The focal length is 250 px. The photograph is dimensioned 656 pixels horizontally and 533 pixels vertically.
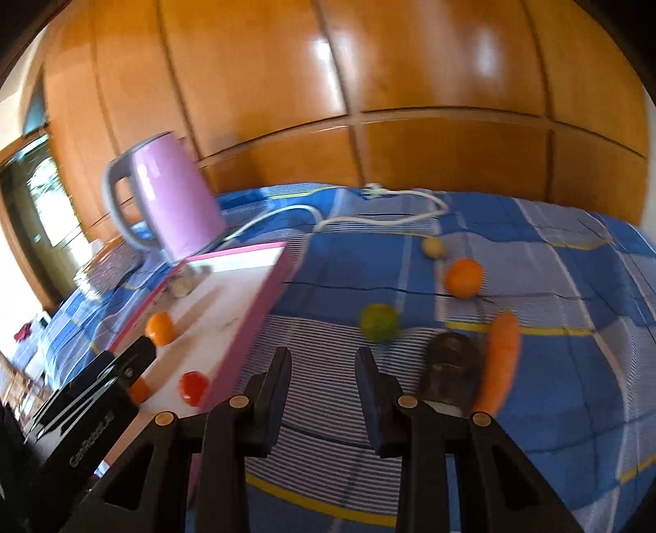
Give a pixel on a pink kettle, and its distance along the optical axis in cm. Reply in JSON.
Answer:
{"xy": [172, 201], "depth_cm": 35.2}

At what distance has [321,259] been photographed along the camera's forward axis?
314mm

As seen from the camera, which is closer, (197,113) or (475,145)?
(475,145)

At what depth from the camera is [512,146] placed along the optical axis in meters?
0.307

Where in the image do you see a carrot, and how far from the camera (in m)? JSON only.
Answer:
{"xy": [501, 361], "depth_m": 0.136}

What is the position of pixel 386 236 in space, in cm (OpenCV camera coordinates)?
(8.3, -6.5, 32.0)

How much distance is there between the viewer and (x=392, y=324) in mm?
190

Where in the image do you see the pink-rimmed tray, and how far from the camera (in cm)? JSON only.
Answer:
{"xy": [263, 287], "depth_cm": 24.0}

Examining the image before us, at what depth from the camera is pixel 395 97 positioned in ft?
1.097

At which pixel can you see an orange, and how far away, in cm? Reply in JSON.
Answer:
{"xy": [464, 277], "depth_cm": 20.6}

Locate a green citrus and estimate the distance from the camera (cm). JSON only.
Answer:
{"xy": [379, 323], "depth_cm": 19.0}

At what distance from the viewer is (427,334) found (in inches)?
7.73

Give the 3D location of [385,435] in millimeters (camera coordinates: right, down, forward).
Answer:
(19, 45, 65)

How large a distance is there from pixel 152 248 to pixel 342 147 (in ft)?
1.307

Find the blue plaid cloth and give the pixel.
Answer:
[554,287]

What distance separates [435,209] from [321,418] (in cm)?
32.7

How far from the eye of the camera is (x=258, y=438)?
0.211 ft

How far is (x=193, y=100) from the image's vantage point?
1.363 ft

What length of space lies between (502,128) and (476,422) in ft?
1.575

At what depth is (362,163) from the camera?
441mm

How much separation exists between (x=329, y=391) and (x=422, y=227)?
0.255m

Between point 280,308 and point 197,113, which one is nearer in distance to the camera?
point 280,308

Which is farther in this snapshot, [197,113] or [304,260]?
[197,113]
